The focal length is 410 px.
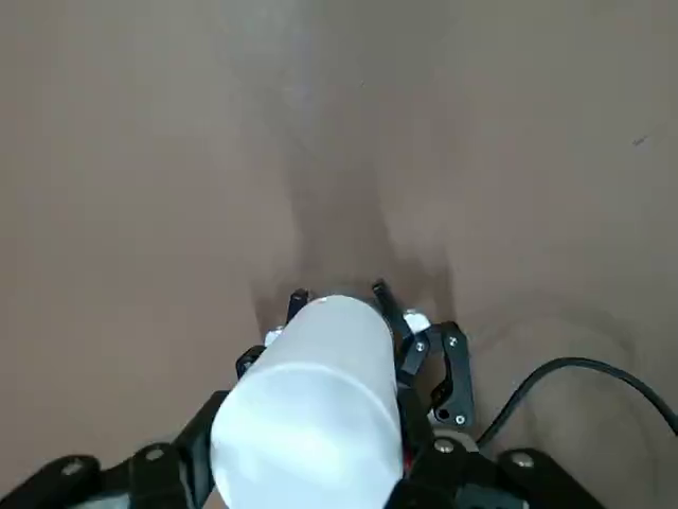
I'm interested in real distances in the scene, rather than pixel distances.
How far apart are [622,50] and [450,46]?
0.358 ft

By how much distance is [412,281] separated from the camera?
293 mm

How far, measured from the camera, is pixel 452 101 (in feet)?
0.898

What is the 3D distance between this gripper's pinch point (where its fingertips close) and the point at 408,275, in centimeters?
15.4

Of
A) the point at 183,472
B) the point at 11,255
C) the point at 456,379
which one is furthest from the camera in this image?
the point at 11,255

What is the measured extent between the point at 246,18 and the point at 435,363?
0.899 ft

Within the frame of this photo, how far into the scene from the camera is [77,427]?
331 millimetres

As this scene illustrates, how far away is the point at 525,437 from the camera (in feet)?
1.001

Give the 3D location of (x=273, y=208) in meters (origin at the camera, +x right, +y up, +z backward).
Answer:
(-0.047, 0.034, -0.293)

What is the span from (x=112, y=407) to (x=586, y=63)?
1.399 feet

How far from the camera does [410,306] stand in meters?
0.296

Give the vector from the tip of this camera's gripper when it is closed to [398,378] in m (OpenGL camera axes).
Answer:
(0.046, -0.024, -0.108)

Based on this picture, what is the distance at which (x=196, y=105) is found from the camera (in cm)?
28.6

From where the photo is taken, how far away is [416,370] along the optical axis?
0.261 m

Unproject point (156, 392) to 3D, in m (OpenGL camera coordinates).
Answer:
(-0.145, -0.108, -0.321)

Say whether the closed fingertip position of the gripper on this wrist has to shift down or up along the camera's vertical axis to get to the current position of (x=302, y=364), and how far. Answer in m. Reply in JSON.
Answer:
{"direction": "up", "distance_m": 0.019}

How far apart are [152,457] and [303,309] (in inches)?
5.47

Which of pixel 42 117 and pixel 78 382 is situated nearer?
pixel 42 117

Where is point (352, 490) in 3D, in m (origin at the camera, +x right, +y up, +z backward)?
(0.004, -0.076, -0.133)

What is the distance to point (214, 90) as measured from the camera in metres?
0.284

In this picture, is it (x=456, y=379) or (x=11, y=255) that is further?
(x=11, y=255)

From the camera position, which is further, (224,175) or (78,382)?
(78,382)

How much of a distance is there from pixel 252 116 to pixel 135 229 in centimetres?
12.1

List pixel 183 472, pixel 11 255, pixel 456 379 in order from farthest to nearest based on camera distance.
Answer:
pixel 11 255 → pixel 456 379 → pixel 183 472

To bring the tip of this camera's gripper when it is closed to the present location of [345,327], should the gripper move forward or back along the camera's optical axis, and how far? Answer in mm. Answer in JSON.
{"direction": "forward", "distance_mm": 34}

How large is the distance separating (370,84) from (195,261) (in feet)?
0.580

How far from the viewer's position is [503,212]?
0.282 metres
